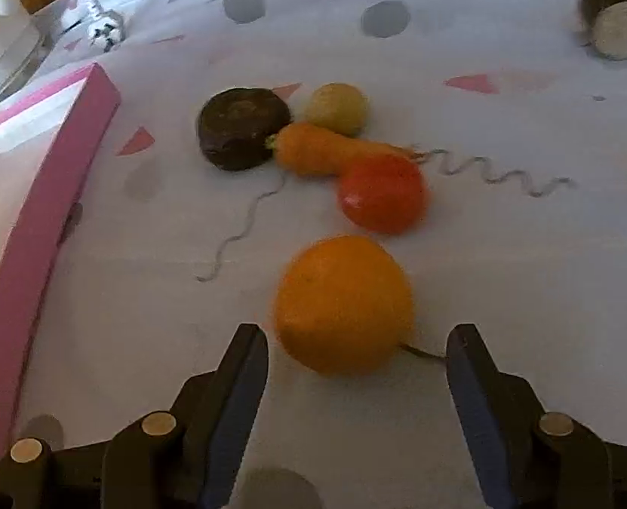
(1) Tell me if the spot at pixel (175, 337) is farther away than the spot at pixel (563, 431).
1. No
2. Yes
Solution: 2
(2) Determine the additional camera distance of the spot at pixel (437, 136) over the spot at pixel (499, 228).
1. 1.3 inches
2. 4.6 inches
3. 0.7 inches
4. 2.4 inches
Solution: 1
(3) Is the spot at pixel (476, 362) less than 7 inches out from the lens?
1. No
2. Yes
Solution: 2
(4) For this photo, is the spot at pixel (319, 354) or the spot at pixel (149, 493) closer to the camera?
1. the spot at pixel (319, 354)
2. the spot at pixel (149, 493)
Solution: 2
